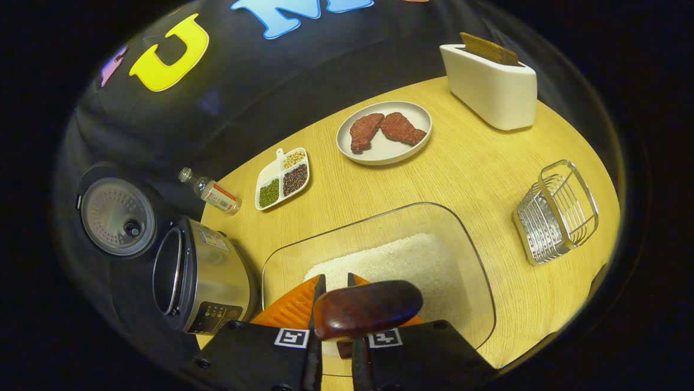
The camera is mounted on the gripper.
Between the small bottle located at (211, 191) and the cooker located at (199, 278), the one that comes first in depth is the cooker.
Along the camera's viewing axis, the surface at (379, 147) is 14.2 inches out.
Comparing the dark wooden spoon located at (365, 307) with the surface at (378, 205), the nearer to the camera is the dark wooden spoon located at (365, 307).
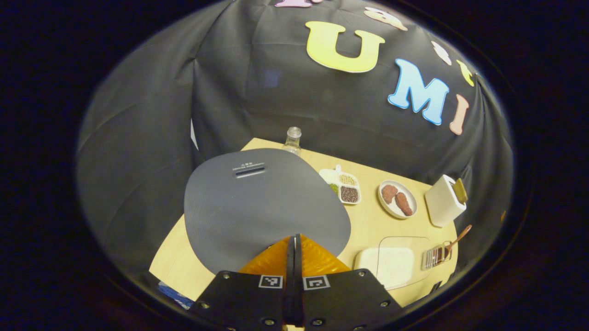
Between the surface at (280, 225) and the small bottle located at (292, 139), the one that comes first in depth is the surface at (280, 225).
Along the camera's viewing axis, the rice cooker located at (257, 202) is 7.2 inches out.
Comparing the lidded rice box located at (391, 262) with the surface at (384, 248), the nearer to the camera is the lidded rice box located at (391, 262).
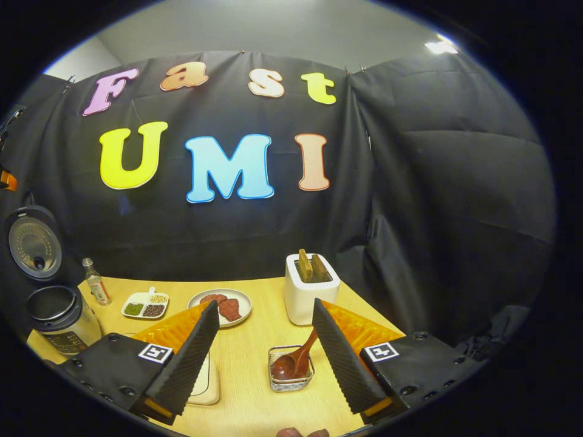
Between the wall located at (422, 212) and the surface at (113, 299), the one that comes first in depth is the surface at (113, 299).
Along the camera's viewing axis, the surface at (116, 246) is 21.3 inches out.
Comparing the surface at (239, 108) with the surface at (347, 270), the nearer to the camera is the surface at (239, 108).
